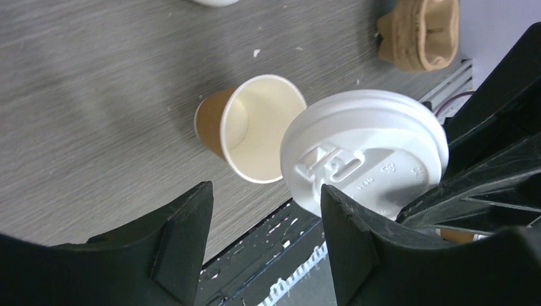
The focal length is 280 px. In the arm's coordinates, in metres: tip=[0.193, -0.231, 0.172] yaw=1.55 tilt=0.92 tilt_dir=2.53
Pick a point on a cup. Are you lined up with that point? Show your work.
Cup: pixel (245, 116)
Spot straight below the gripper: (174, 153)
Gap right in the image ≈ 0.078 m
Gap up in the image ≈ 0.036 m
Image right, in the arm's axes = (cos(yaw), sin(yaw)) = (cos(1.55), sin(1.55)) = (0.021, 1.000)
Image up, in the arm's axes = (-sin(yaw), cos(yaw)) = (-1.000, 0.021)
Move = gap right × image right + gap up × image up = 0.078 × (0.021, 1.000) + 0.036 × (-1.000, 0.021) = (-0.034, 0.079) m
Target = tip + move = (0.193, -0.231) + (-0.034, 0.079) = (0.159, -0.152) m
Distance to move = √((-0.034)² + 0.079²) = 0.086 m
Lined up (within 0.02 m)? 0.086 ≥ 0.02, so no
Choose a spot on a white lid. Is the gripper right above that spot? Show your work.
White lid: pixel (365, 140)
Spot straight below the gripper: (174, 153)
Gap right in the image ≈ 0.024 m
Gap up in the image ≈ 0.029 m
Image right, in the arm's axes = (cos(yaw), sin(yaw)) = (cos(1.55), sin(1.55)) = (0.021, 1.000)
Image up, in the arm's axes = (-sin(yaw), cos(yaw)) = (-1.000, 0.021)
Move = gap right × image right + gap up × image up = 0.024 × (0.021, 1.000) + 0.029 × (-1.000, 0.021) = (-0.028, 0.025) m
Target = tip + move = (0.193, -0.231) + (-0.028, 0.025) = (0.165, -0.206) m
Distance to move = √((-0.028)² + 0.025²) = 0.038 m
Lined up (within 0.02 m)? 0.038 ≥ 0.02, so no
